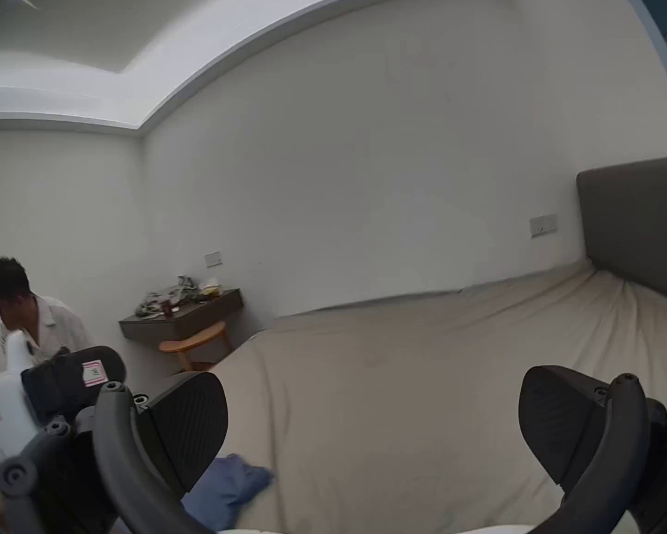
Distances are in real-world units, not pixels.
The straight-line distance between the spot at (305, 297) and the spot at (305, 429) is 3.5 feet.
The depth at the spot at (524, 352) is 2.1 feet.
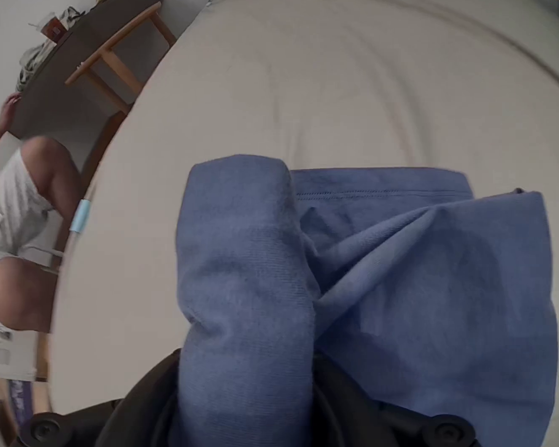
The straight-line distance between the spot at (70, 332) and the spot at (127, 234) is 0.5 feet.
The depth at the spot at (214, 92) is 0.9 feet.
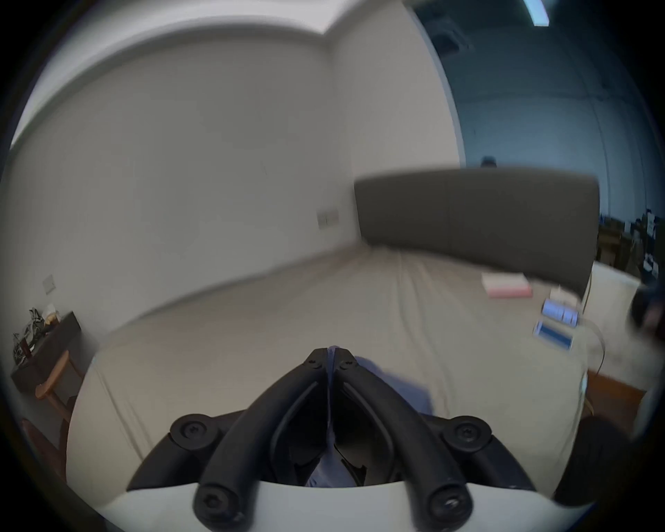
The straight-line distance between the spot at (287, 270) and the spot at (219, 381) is 2.5 feet.
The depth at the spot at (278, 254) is 4.1 feet.
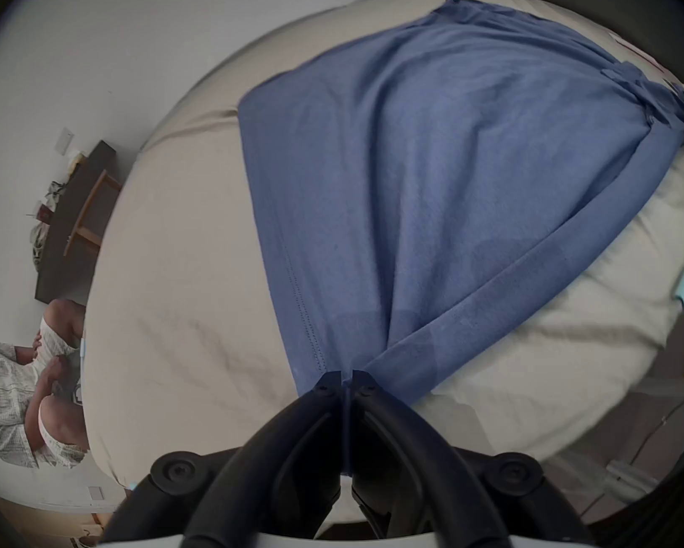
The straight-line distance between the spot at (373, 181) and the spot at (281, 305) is 0.4 feet.
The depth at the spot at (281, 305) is 0.6 feet.
